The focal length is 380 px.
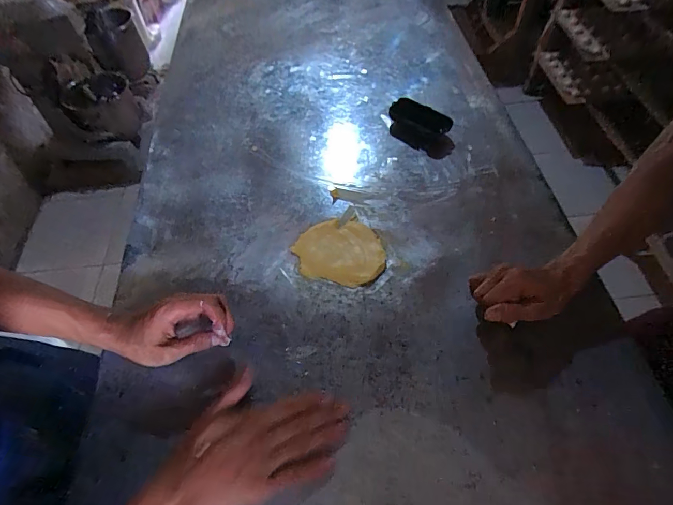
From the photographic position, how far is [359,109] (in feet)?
2.31

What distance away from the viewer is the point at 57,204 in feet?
6.36

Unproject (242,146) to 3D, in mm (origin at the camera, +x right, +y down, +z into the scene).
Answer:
(-165, -188, 677)

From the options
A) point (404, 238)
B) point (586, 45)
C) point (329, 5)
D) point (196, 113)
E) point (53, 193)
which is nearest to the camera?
point (404, 238)

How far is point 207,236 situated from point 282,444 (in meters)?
0.31

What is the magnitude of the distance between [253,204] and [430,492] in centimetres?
44.2

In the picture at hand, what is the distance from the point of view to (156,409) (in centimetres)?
42.9

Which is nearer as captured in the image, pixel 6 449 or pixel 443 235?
pixel 6 449

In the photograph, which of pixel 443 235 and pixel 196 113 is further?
pixel 196 113

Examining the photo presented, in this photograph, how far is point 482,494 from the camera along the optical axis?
0.37m

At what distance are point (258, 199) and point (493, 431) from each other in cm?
44.4

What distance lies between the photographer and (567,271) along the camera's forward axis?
44.9 cm

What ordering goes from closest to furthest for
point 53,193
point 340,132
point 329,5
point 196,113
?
1. point 340,132
2. point 196,113
3. point 329,5
4. point 53,193

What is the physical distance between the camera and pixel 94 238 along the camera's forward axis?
193.4 cm

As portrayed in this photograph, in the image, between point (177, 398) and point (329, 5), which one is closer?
point (177, 398)

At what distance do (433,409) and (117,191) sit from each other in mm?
2049

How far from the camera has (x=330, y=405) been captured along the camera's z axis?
0.42 m

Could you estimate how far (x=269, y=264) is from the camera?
523 millimetres

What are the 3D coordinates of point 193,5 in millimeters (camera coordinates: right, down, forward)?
(-380, -653, 1018)

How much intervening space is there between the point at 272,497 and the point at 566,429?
1.006 feet

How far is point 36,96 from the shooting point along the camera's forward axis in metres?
1.88

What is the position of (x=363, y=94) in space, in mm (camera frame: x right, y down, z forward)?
(52, -300, 730)

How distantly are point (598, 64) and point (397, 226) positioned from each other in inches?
75.06
